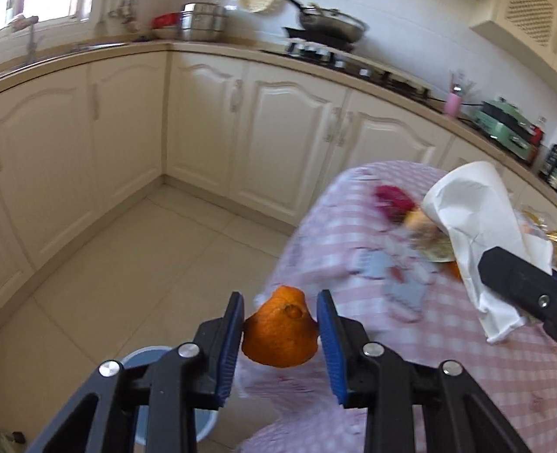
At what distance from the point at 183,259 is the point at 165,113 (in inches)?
28.65

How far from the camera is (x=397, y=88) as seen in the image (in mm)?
980

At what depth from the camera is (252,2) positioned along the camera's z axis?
1177 mm

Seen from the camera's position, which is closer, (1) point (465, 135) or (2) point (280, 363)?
(2) point (280, 363)

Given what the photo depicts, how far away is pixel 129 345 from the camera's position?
2.422 ft

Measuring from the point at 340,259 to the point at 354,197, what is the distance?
3.94 inches

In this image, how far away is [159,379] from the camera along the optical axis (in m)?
0.06

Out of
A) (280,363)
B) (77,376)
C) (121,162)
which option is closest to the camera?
(280,363)

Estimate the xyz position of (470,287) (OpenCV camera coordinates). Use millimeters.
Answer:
(92, 29, 102)

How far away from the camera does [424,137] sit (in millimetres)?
833

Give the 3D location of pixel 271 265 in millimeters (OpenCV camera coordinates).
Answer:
(-30, 171, 1167)

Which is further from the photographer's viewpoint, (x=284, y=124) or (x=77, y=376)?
(x=284, y=124)

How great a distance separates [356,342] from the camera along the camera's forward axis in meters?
0.09

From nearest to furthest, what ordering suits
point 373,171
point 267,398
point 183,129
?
point 373,171
point 267,398
point 183,129

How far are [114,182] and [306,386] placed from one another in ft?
3.78

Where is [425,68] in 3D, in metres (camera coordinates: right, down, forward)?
(0.786, -0.853, 1.098)

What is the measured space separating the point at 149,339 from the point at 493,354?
3.033ft

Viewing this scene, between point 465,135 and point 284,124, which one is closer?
point 465,135

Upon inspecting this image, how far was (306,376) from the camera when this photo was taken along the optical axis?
29.1cm

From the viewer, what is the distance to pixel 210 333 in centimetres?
9.1

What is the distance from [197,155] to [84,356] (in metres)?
1.02

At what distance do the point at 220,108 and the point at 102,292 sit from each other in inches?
35.51

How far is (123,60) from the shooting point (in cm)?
76.3
